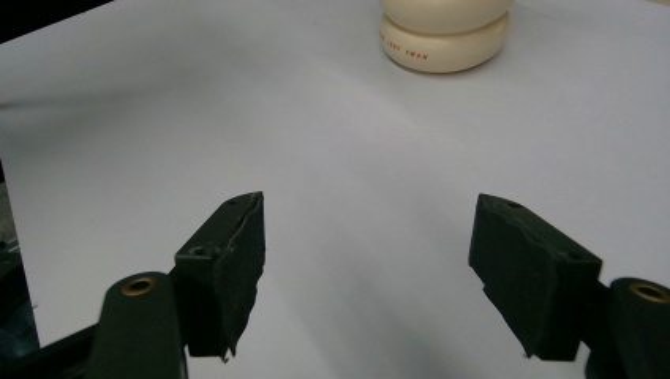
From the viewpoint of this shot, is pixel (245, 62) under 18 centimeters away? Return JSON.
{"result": false}
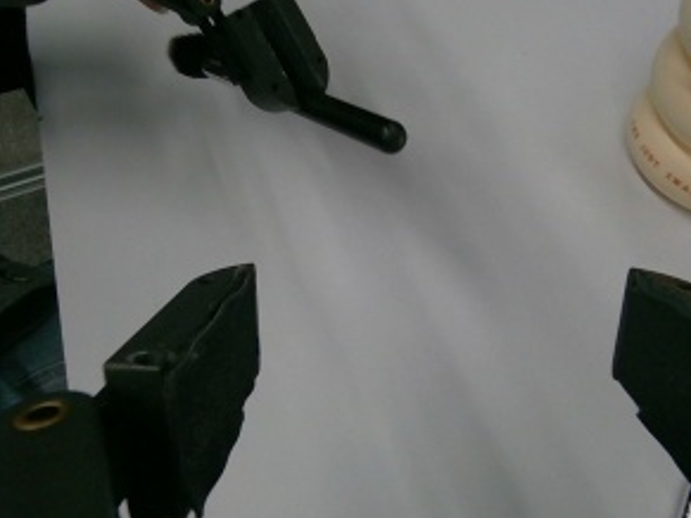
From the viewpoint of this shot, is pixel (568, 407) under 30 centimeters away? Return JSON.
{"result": true}
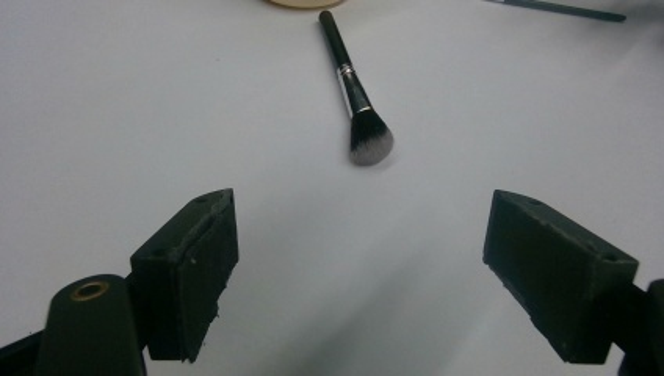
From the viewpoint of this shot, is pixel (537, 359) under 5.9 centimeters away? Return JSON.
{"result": false}
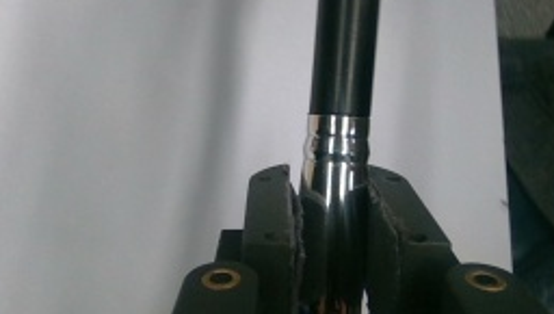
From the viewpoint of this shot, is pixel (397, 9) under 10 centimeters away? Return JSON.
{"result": false}
